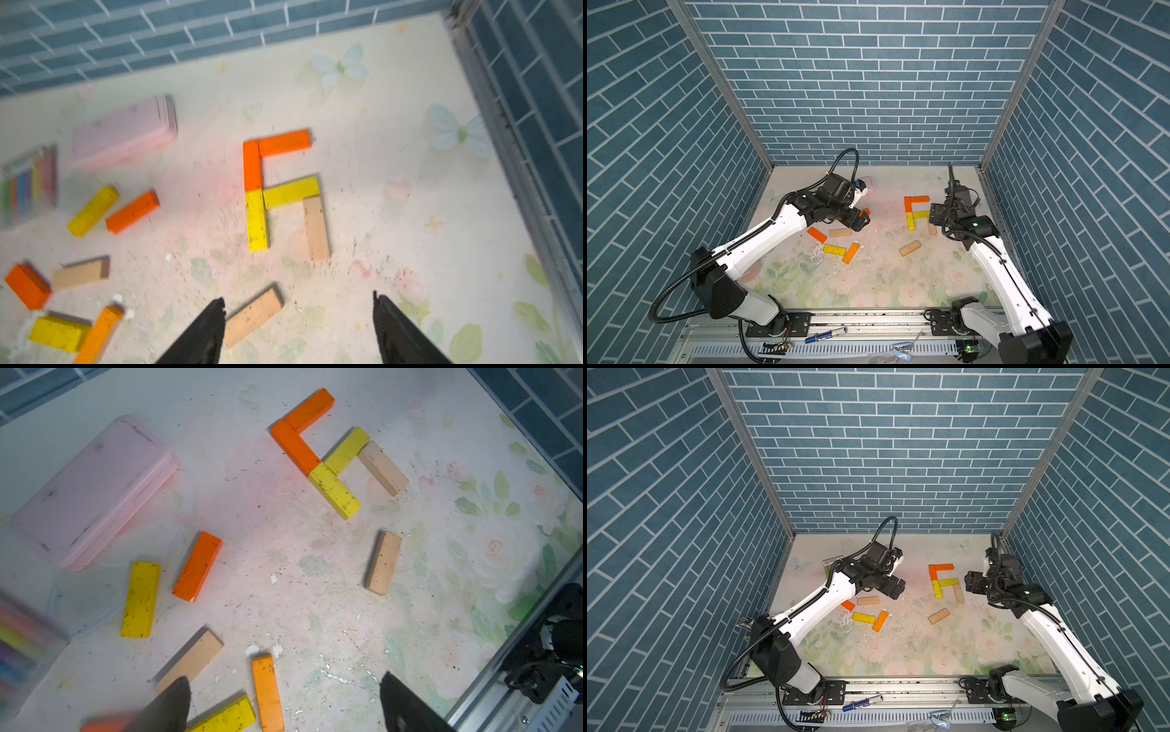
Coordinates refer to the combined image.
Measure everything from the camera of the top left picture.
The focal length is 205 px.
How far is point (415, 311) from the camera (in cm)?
27.5
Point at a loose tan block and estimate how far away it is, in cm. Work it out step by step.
Location: (252, 317)
Opposite edges: (244, 304), (259, 325)
Apparent size = √((259 − 244)² + (325 − 304)²) = 26 px
True size ≈ 3.7 cm
Depth = focal length × true size ÷ apparent size = 205 × 3.7 ÷ 26 = 29.2 cm
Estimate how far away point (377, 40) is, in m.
0.418
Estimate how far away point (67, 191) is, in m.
0.412
